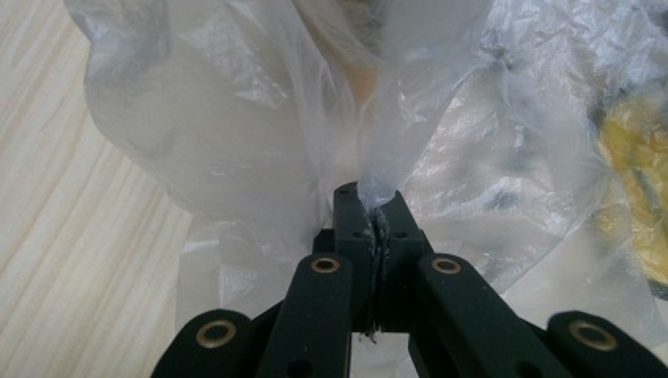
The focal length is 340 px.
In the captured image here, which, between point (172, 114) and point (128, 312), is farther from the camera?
point (172, 114)

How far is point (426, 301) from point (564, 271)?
4.10 inches

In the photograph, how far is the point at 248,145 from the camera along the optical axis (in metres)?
0.166

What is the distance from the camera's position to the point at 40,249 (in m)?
0.160

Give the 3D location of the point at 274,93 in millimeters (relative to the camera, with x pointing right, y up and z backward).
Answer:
(-29, 47, -168)

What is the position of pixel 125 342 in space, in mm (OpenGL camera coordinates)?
(-91, -67, -148)

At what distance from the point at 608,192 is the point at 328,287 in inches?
5.69

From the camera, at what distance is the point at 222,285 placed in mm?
146

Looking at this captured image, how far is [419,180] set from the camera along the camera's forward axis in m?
0.159

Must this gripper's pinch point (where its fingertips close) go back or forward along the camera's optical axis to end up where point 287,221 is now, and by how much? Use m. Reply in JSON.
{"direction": "forward", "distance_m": 0.040}

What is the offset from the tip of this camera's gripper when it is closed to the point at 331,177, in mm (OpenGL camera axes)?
(-11, 13, -37)

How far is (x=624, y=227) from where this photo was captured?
138mm

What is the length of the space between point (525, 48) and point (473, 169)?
0.224 feet

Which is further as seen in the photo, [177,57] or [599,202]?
[177,57]

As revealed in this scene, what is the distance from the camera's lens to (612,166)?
0.150 metres

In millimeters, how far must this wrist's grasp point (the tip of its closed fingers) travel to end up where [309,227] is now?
43

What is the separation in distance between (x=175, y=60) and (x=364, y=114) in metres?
0.106

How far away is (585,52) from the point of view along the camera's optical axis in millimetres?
166

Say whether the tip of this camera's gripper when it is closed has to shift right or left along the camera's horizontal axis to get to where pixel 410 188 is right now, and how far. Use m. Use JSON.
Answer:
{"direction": "right", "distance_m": 0.025}

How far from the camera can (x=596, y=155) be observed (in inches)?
6.06

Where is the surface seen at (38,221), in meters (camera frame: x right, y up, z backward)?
(-0.142, -0.015, -0.163)

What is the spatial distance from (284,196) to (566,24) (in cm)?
16.2

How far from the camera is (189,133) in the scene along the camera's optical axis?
0.169 meters

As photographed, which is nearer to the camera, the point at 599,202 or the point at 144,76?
the point at 599,202

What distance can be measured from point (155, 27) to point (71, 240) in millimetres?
116
